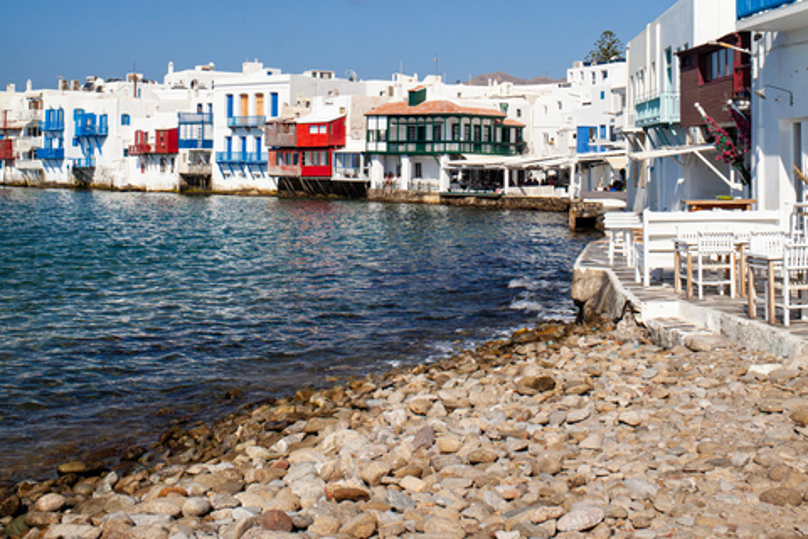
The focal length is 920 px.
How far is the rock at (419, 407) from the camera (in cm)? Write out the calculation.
Edges: (408, 405), (432, 405)
Physical span ≈ 24.2 cm
Span in pixels = 432 - 408 = 24 px
Distance from the camera = focal length · physical span / span in pixels = 920 · 24.2 / 24 = 927.7 cm
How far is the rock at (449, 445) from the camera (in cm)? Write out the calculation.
Edges: (435, 444), (462, 444)
Physical span ≈ 21.5 cm
Span in pixels = 462 - 435 = 27 px
Distance from the camera = focal length · physical span / span in pixels = 920 · 21.5 / 27 = 732.6 cm
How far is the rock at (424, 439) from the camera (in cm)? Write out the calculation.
Edges: (426, 425), (426, 448)
Physical span ≈ 18.7 cm
Span in pixels = 448 - 425 = 23 px
Distance from the camera = focal length · physical span / span in pixels = 920 · 18.7 / 23 = 748.0 cm
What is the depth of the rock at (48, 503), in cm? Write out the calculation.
Edges: (35, 502), (65, 502)
Physical span ≈ 24.2 cm
Span in pixels = 65 - 35 = 30 px
Distance from the camera = focal length · physical span / span in pixels = 920 · 24.2 / 30 = 742.1 cm
